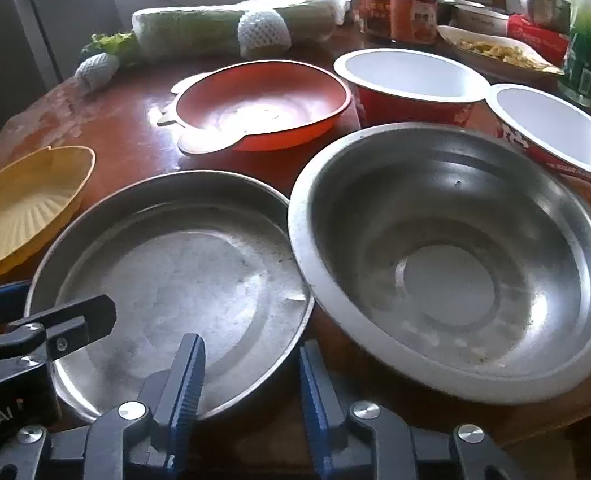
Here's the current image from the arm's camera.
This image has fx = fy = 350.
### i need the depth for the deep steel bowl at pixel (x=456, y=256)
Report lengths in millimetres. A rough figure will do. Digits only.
163

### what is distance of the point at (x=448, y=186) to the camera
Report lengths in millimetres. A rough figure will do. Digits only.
172

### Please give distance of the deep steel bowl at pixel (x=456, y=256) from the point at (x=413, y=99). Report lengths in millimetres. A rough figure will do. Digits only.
88

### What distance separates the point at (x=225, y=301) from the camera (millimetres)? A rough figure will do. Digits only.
150

